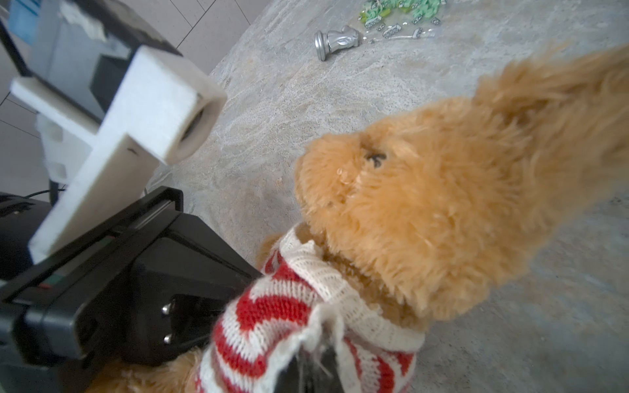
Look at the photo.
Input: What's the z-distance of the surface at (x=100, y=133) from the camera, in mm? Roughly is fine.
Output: approx. 71 mm
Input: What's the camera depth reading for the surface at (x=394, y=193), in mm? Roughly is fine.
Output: approx. 86 mm
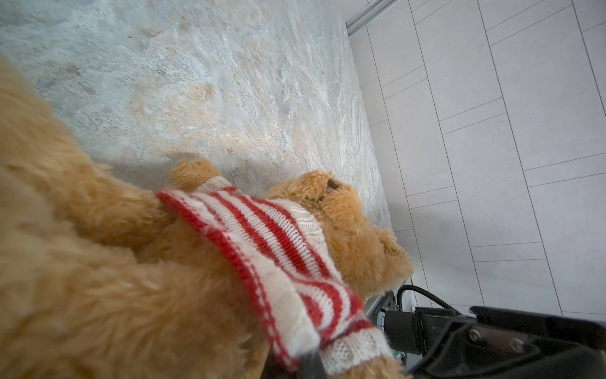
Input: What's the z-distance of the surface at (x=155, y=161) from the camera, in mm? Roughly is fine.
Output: approx. 169 mm
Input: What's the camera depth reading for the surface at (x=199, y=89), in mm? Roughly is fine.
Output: approx. 213 mm
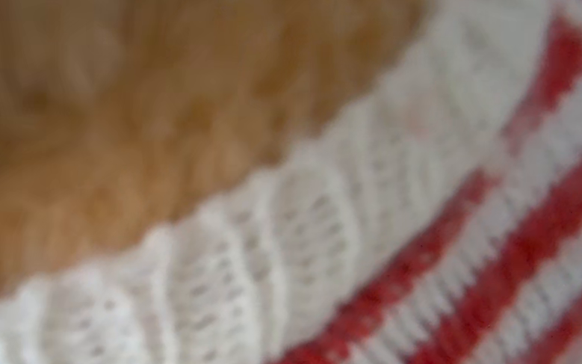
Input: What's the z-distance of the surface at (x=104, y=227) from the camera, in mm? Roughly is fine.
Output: approx. 49 mm
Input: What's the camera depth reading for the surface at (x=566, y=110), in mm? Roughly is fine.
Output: approx. 71 mm
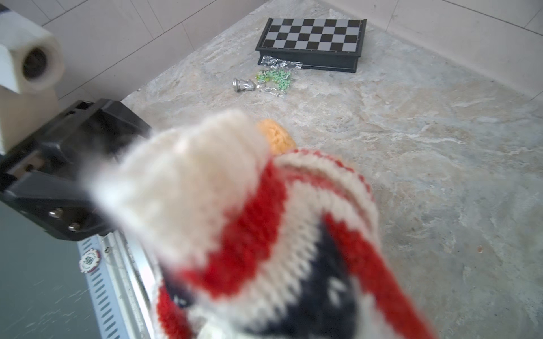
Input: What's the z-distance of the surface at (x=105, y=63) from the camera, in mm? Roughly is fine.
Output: approx. 529 mm
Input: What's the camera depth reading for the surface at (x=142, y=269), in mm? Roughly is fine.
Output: approx. 349 mm
